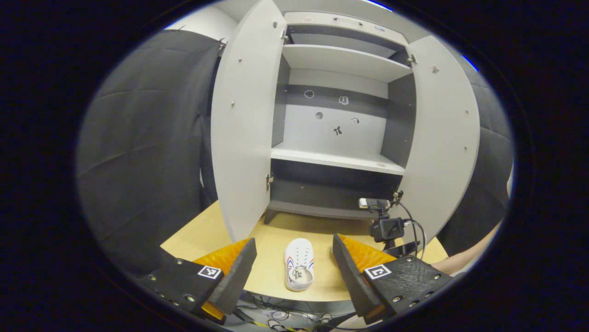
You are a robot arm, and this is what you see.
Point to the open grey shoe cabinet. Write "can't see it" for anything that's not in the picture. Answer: (340, 115)
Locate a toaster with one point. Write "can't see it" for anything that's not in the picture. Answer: can't see it
